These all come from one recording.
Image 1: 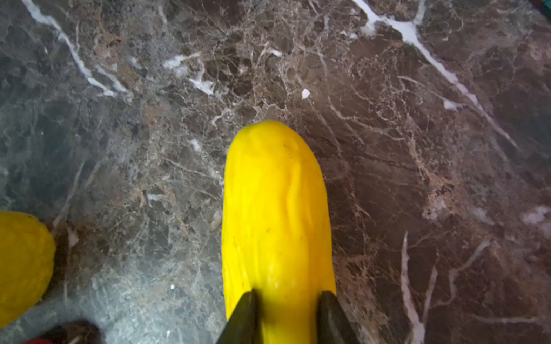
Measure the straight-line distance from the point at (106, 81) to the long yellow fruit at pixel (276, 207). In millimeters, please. Around 167 mm.
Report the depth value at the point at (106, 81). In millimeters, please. Around 177 mm.
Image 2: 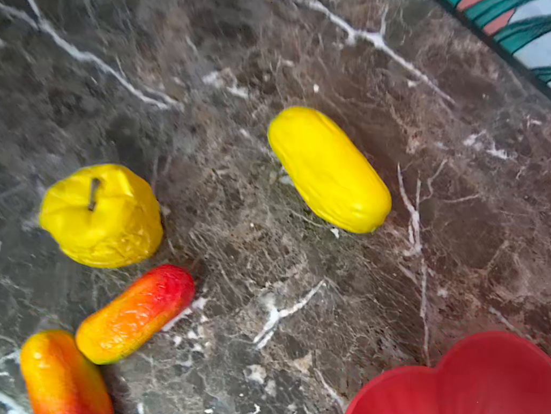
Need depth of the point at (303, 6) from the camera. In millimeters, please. Around 390 mm.
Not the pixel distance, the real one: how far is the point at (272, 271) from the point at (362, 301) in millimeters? Around 77 mm.
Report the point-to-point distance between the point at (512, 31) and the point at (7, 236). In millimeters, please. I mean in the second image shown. Around 511 mm.
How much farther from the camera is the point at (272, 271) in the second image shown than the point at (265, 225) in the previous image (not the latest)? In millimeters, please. 202 mm.
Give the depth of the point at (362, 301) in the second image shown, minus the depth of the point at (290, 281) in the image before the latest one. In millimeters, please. 197 mm.
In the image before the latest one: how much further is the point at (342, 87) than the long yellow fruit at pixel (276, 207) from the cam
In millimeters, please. Around 66 mm.
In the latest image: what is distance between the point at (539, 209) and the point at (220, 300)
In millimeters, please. Around 292 mm.
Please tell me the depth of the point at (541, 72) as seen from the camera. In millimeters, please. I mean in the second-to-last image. Around 148 mm.
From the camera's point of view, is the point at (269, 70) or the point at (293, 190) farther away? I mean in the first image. The point at (269, 70).
